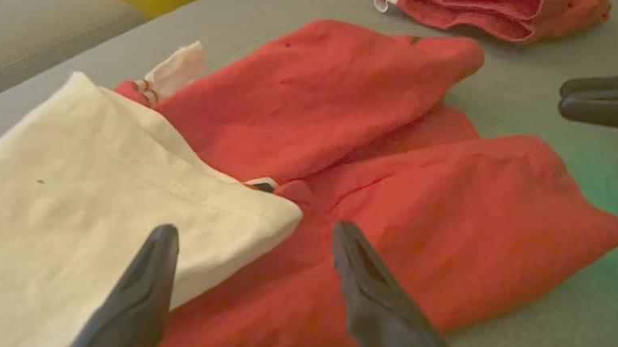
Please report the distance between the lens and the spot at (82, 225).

Around 125 millimeters.

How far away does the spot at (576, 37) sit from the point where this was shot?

Around 350 millimeters.

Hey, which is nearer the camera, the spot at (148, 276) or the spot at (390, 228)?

The spot at (148, 276).

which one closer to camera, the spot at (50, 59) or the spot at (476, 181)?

The spot at (476, 181).

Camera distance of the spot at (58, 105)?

Around 140 millimeters.

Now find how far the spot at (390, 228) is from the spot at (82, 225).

Around 115 millimeters.

